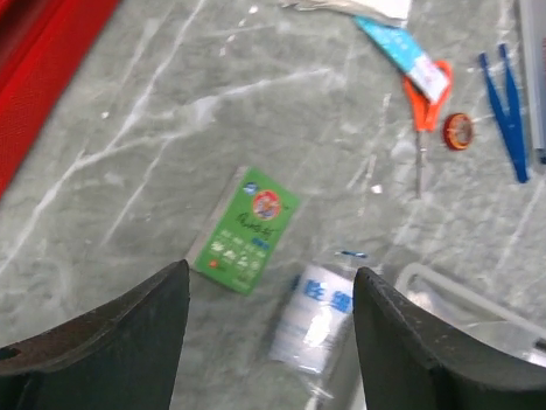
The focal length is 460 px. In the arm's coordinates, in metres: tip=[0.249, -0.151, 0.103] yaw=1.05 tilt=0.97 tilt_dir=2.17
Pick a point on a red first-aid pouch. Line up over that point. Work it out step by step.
Red first-aid pouch: at (14, 7)
Going straight down, the gripper lands at: (177, 247)
Offset right in the picture: about -0.069 m
Offset up in the picture: about 0.093 m
Picture right, in the arm's axes = (cos(yaw), sin(yaw)) = (cos(1.05), sin(1.05)) = (0.498, 0.867)
Picture up, in the arm's axes = (-sin(yaw), cos(yaw)) = (-0.867, 0.498)
Move = offset right * picture right + offset up * picture up = -0.069 * (0.498, 0.867) + 0.093 * (-0.867, 0.498) = (-0.115, -0.014) m
New position = tip + move = (0.249, -0.151) + (-0.115, -0.014) = (0.134, -0.165) m
Length of the move = sqrt((-0.115)^2 + (-0.014)^2) = 0.116 m
Lined up before moving (within 0.02 m)? 0.116 >= 0.02, so no
